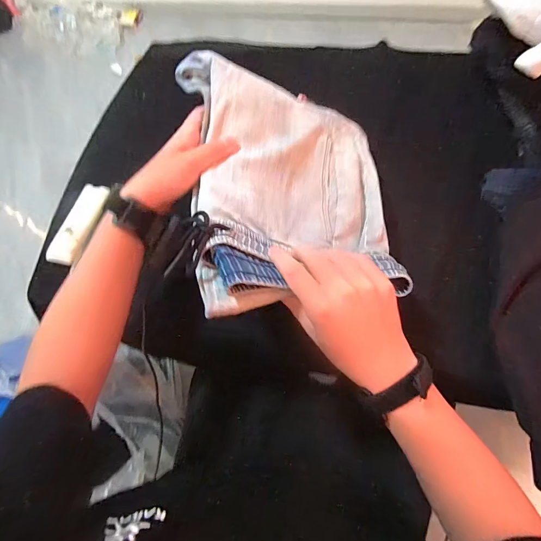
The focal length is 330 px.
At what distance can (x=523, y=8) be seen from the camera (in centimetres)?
36.7

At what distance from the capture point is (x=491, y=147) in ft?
1.752

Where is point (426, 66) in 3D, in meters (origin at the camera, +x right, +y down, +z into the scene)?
(0.296, -0.387, 0.631)

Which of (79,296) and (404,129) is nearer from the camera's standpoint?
(79,296)

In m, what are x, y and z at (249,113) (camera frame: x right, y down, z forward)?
(-0.025, -0.188, 0.398)

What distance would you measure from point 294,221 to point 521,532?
34.6 cm

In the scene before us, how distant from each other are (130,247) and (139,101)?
1.368 feet

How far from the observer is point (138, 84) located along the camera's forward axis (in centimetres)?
65.4

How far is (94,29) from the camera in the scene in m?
1.958

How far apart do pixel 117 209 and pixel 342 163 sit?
290 mm

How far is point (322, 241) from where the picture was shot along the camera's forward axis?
1.292ft

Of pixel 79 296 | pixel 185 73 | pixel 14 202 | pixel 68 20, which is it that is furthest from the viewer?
pixel 68 20

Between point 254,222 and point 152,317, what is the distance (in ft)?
0.661

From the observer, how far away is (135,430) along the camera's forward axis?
0.581m

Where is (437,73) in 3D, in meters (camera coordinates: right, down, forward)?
(0.310, -0.367, 0.620)

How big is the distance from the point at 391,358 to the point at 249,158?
26.0 cm

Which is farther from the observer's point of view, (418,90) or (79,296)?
(418,90)

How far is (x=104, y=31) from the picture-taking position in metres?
1.963

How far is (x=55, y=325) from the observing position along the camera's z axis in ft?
1.153

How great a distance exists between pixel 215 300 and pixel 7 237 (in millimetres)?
1753

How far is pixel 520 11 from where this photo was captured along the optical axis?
0.369 meters

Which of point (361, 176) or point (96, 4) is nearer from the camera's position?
point (361, 176)

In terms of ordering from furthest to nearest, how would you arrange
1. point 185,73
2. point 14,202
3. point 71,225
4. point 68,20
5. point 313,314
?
point 68,20 → point 14,202 → point 71,225 → point 185,73 → point 313,314
